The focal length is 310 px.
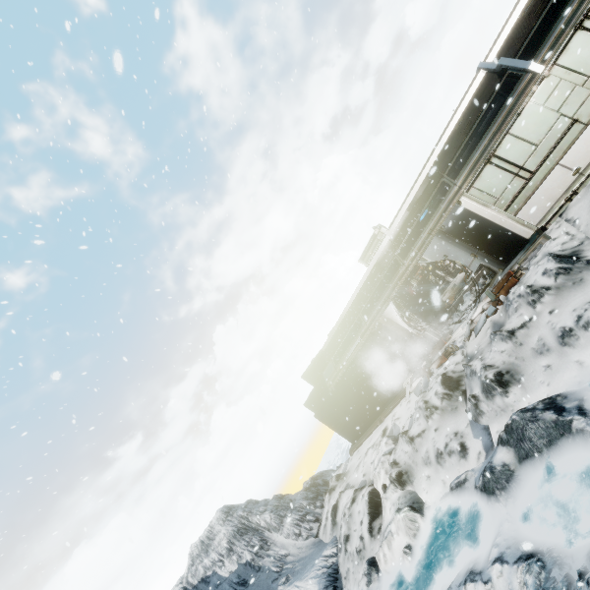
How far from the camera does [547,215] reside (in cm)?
1019

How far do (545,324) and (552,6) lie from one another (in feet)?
46.3

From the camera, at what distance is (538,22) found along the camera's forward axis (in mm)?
9468

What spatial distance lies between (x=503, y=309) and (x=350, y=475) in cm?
1088

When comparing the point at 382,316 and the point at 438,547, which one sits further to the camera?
the point at 382,316

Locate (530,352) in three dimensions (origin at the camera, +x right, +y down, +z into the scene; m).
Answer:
(6.07, 1.48, 7.90)

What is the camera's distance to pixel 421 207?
13.8m

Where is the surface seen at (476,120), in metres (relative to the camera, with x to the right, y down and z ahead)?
(6.81, -6.49, 11.71)

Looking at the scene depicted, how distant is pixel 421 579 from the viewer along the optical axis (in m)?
7.97

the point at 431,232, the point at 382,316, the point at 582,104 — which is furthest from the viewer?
the point at 382,316

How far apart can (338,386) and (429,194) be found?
10584 millimetres

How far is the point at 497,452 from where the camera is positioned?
7.41 metres

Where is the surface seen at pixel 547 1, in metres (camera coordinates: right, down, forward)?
(7.96, -9.20, 9.88)

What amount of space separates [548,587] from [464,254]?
9.47m

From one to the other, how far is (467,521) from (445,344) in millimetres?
6543

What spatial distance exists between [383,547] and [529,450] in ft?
18.9

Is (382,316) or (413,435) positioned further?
(382,316)

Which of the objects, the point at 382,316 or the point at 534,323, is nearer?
the point at 534,323

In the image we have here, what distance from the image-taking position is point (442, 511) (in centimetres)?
864

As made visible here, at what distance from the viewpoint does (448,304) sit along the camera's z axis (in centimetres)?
1764

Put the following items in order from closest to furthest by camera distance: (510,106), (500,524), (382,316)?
(500,524), (510,106), (382,316)

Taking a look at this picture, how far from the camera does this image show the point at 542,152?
9.67 meters

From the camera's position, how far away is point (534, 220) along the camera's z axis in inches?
409
